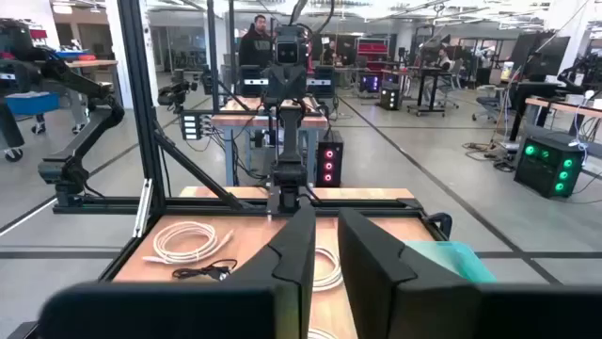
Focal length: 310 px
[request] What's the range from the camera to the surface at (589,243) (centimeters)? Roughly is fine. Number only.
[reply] 227
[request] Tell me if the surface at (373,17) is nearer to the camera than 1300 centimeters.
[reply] yes
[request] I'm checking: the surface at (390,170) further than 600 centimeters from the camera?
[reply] no
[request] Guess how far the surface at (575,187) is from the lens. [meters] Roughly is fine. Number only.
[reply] 3.11
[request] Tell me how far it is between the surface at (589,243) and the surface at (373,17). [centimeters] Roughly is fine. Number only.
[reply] 432
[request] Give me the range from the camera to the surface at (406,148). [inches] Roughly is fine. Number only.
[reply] 170
